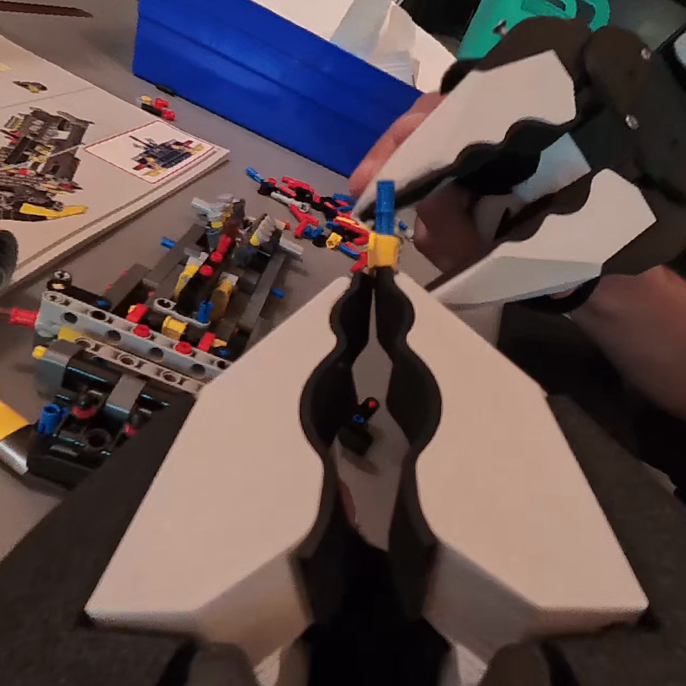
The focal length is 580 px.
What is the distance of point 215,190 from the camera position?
0.417m

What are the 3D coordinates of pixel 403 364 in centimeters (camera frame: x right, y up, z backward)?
(1.2, -0.4, -10.7)

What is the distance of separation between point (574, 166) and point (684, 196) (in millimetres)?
40

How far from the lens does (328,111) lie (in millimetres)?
523

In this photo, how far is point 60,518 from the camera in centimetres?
7.7

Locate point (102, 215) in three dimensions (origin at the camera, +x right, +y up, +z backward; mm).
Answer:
(-129, 70, -323)

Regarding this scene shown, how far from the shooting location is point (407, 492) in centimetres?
7.8

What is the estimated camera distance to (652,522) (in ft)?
0.237

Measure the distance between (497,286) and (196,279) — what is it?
14.2cm

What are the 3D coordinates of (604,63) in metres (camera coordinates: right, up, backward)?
(0.094, 0.099, -0.200)

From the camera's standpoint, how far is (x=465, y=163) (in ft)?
0.541

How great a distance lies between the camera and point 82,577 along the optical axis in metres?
0.070

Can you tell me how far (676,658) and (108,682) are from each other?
0.058 m

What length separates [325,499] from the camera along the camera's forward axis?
78 millimetres

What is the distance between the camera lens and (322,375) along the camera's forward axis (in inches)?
3.99
